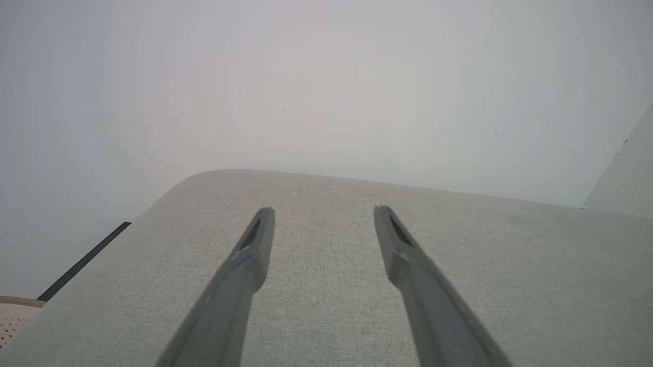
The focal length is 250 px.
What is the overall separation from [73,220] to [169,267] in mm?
592

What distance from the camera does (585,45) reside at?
471 mm

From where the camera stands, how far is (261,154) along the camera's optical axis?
1.905 ft

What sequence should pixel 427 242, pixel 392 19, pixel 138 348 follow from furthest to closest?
1. pixel 392 19
2. pixel 427 242
3. pixel 138 348

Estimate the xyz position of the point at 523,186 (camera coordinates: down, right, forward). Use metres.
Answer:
(0.029, 0.522, 0.632)

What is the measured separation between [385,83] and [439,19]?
146 mm

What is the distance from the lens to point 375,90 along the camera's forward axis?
518 mm

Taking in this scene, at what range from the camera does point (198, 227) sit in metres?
0.316

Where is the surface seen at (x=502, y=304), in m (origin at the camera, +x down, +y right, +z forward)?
(0.131, 0.183, 0.245)

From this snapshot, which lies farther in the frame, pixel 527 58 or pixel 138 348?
pixel 527 58

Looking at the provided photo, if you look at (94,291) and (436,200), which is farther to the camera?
(436,200)

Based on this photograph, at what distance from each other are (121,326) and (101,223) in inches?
23.87

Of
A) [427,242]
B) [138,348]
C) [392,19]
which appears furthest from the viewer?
[392,19]

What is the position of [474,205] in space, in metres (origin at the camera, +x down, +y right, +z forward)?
(0.047, 0.245, 0.396)

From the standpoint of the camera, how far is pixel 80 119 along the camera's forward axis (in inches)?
20.47

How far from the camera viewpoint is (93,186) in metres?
0.598

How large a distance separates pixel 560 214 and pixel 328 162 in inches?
17.20

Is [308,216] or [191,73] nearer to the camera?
[308,216]

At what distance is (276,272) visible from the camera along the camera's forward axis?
0.857ft

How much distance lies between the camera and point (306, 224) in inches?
13.08

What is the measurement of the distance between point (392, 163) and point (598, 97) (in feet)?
1.594

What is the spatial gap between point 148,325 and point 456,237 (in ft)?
1.149

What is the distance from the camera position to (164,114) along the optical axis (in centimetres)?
52.8
